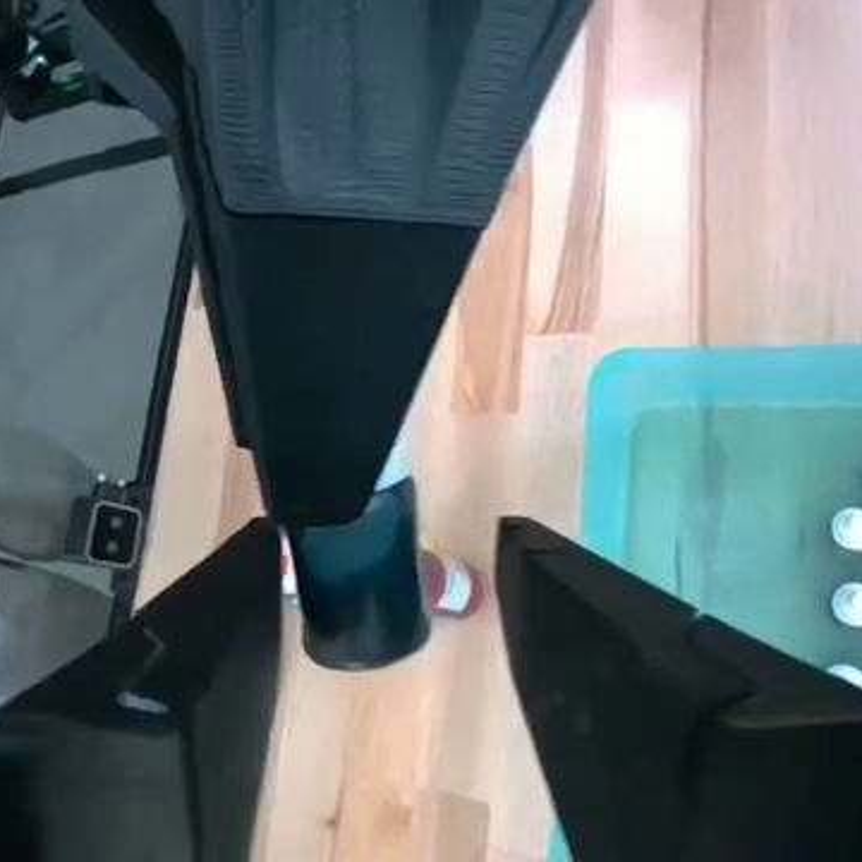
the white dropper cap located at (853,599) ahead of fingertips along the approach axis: 7 inches
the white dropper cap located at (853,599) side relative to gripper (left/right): right
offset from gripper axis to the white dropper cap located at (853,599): 8 inches right / 5 inches down
